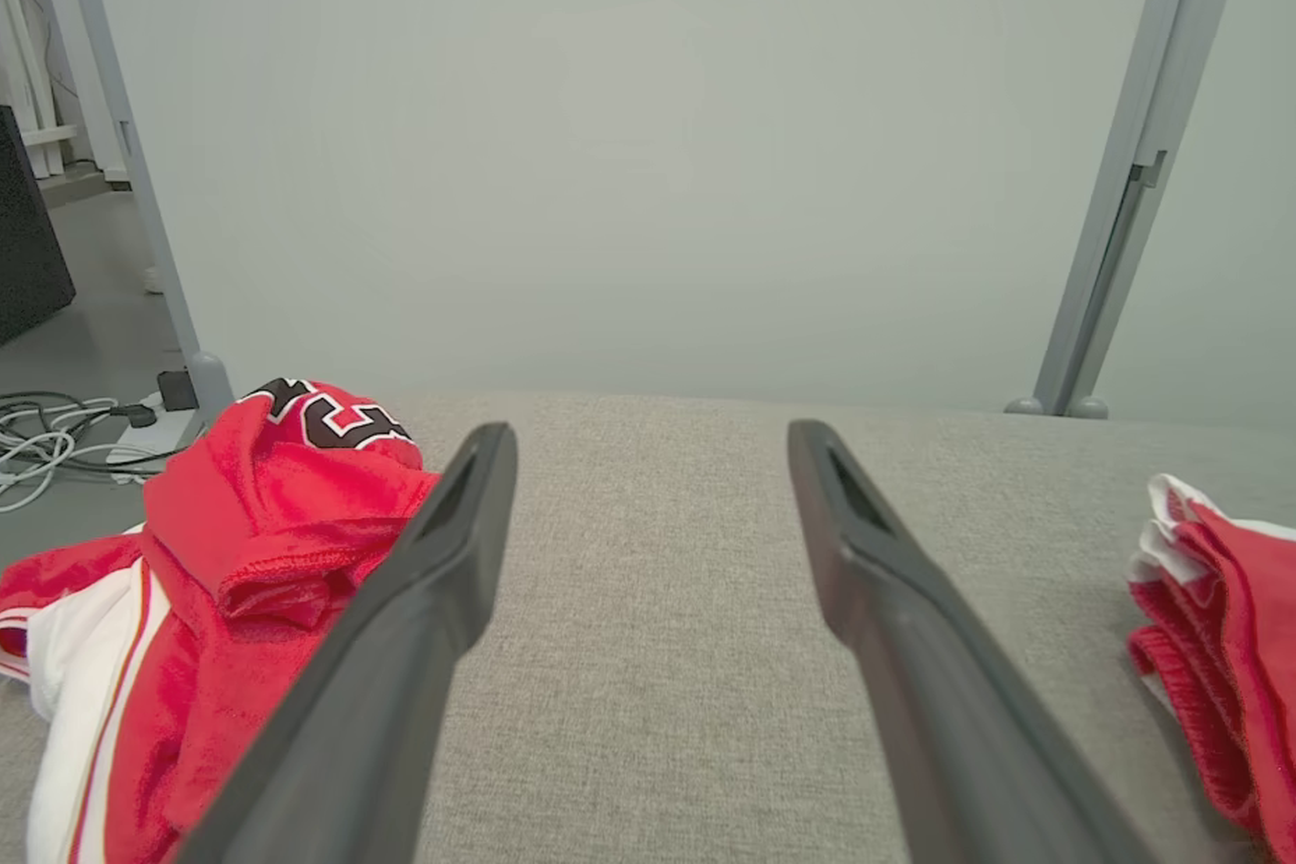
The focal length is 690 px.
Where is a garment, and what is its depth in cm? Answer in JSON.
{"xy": [156, 628], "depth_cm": 24.1}
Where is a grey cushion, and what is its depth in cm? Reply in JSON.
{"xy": [659, 736], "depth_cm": 23.4}
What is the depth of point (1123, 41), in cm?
58.6
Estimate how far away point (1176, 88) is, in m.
0.60
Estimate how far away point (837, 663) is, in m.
0.26
